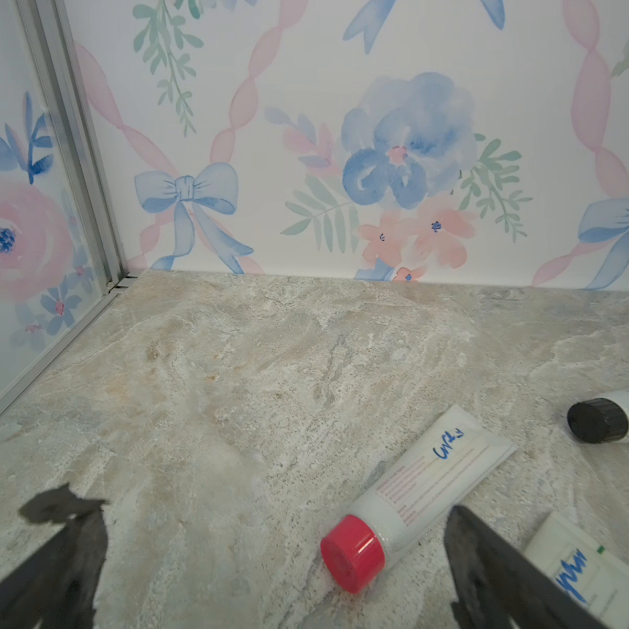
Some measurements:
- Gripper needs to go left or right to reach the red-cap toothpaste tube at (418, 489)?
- right
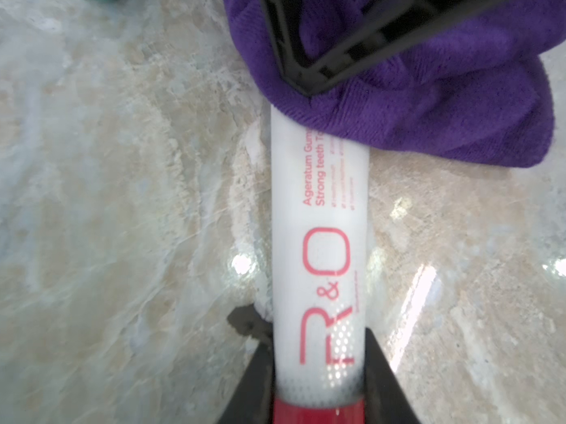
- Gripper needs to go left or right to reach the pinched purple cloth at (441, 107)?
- right
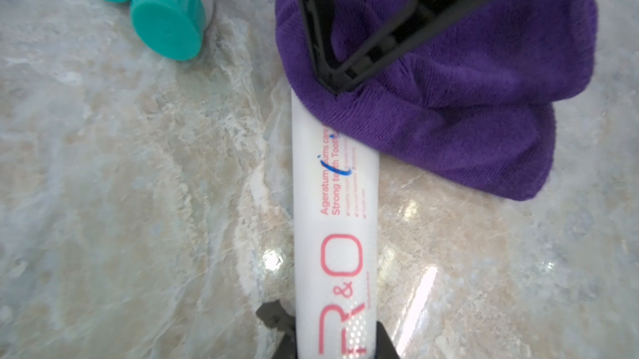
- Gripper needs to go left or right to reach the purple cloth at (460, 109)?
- right
